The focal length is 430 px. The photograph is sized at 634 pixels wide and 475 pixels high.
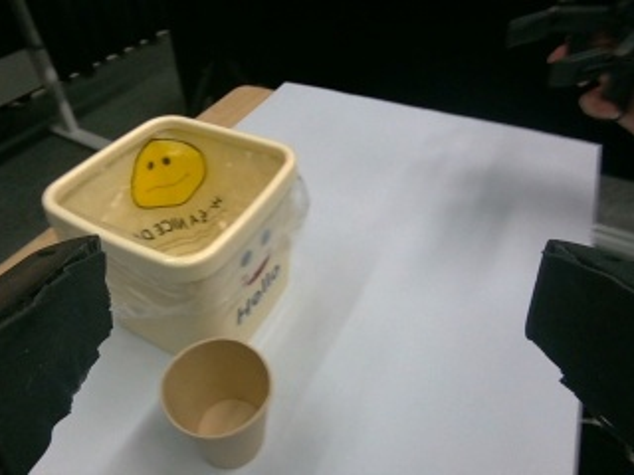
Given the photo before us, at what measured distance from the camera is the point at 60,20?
6.170ft

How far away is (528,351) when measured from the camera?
15.65 inches

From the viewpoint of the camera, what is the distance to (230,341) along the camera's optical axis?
0.997 feet

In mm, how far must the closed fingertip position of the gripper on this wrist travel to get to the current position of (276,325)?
308

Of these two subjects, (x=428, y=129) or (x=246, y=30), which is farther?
(x=246, y=30)

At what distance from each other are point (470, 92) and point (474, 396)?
36.25 inches

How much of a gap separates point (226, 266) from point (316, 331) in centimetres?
14.2

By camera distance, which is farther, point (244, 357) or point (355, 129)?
point (355, 129)

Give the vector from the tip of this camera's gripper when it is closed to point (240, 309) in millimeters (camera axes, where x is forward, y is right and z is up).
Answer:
(236, -62, -52)

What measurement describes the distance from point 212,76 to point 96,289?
64.38 inches

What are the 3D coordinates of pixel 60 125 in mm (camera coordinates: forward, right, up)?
(1999, -1261, 551)

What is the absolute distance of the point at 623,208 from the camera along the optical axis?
4.911 feet

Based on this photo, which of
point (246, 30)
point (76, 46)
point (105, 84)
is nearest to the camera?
point (246, 30)

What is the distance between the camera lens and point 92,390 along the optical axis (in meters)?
0.35

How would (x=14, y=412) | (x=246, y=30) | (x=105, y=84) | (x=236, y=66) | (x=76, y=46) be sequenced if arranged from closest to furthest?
(x=14, y=412) → (x=246, y=30) → (x=236, y=66) → (x=76, y=46) → (x=105, y=84)

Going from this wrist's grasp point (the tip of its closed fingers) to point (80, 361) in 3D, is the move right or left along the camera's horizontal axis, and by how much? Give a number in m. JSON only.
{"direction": "left", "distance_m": 0.043}

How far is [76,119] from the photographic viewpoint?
2.06 metres

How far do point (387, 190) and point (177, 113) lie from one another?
183.2 centimetres

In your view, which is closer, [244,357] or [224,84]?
[244,357]

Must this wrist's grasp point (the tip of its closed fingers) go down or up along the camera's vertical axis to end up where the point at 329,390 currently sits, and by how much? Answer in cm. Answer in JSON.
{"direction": "down", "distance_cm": 12.2}

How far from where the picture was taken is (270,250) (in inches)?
14.32

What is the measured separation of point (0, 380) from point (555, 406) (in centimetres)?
40.1

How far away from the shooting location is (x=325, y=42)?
1227 millimetres

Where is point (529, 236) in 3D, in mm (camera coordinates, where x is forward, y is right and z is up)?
(503, 236, 1)

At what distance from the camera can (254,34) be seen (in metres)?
1.36

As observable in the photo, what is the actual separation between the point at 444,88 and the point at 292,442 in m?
1.02

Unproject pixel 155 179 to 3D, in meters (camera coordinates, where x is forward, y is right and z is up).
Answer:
(0.411, -0.159, 0.058)
